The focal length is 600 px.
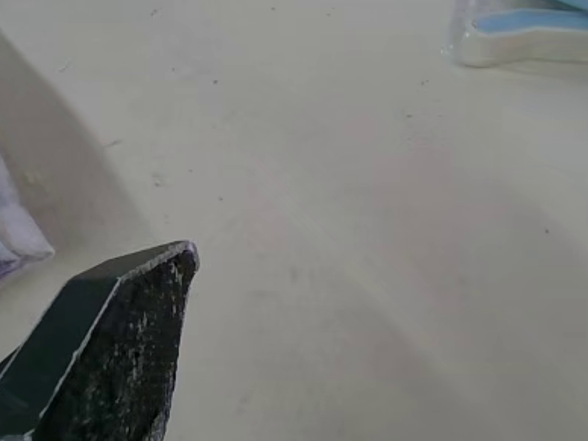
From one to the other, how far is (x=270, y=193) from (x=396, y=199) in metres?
0.042

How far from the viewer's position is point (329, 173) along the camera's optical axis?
7.93 inches

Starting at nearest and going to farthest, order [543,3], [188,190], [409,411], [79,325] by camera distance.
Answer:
[79,325] → [409,411] → [188,190] → [543,3]

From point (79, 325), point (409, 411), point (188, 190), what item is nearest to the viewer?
point (79, 325)

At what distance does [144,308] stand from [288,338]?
8.4 centimetres

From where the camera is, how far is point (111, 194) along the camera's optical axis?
18.7 cm

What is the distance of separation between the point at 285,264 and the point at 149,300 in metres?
0.095

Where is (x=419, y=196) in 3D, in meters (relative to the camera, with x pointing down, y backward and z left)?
(-0.008, -0.199, -0.042)

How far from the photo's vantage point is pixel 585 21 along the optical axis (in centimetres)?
23.5

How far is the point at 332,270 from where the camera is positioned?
0.177 m

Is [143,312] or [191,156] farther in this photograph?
[191,156]

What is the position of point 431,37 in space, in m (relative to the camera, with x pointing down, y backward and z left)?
(-0.082, -0.260, -0.061)

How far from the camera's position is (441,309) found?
0.557ft

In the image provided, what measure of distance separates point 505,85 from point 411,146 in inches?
2.41

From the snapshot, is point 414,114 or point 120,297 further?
point 414,114

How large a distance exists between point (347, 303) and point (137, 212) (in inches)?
2.71

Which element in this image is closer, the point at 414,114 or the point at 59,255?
the point at 59,255

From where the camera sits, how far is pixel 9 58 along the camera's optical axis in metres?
0.223

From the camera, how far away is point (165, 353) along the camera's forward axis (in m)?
0.089

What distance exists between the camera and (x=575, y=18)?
0.236 metres

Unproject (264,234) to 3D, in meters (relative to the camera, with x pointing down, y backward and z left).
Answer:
(0.004, -0.183, 0.009)

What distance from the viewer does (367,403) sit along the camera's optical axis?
0.493 feet
